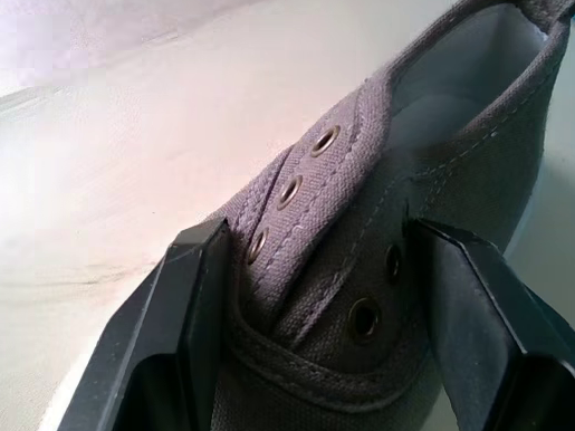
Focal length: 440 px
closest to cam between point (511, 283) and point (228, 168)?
point (511, 283)

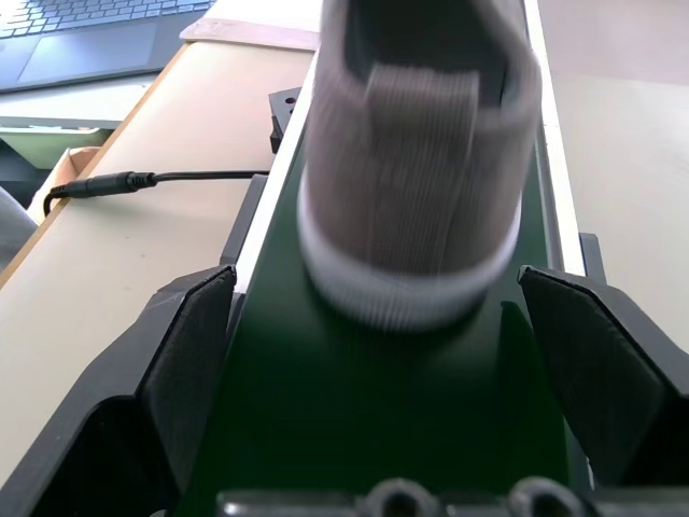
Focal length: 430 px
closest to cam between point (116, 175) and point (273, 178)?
point (273, 178)

